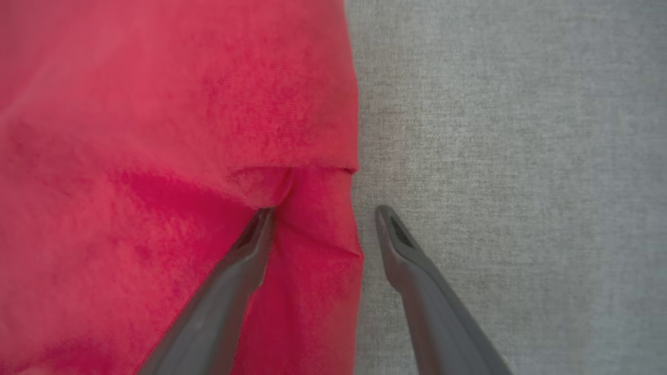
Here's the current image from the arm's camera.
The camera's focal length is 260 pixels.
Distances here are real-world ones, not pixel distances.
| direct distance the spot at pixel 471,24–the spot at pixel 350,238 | 3.8 in. |
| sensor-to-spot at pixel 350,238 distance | 3.8 in. |
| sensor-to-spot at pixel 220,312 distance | 2.6 in. |
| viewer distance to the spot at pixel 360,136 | 4.0 in. |
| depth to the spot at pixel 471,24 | 3.9 in. |
